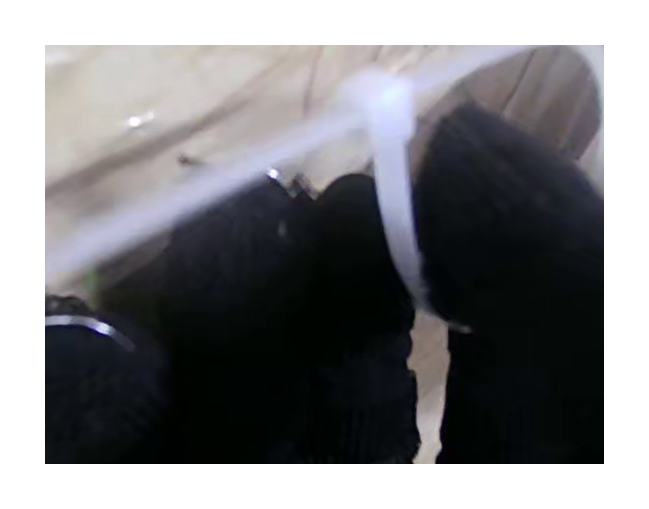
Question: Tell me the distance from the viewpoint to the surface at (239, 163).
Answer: Approximately 4.1 inches.

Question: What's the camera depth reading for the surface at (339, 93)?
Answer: Approximately 4.4 inches.

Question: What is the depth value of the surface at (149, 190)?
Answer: Approximately 3.6 inches.

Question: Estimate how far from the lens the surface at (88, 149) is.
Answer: Approximately 3.2 inches.

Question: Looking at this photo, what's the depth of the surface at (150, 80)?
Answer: Approximately 3.3 inches.

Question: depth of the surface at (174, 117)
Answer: Approximately 3.5 inches.

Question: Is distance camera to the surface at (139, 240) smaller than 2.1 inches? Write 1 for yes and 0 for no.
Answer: 0

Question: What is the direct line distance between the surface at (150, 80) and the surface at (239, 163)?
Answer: Approximately 0.9 inches.

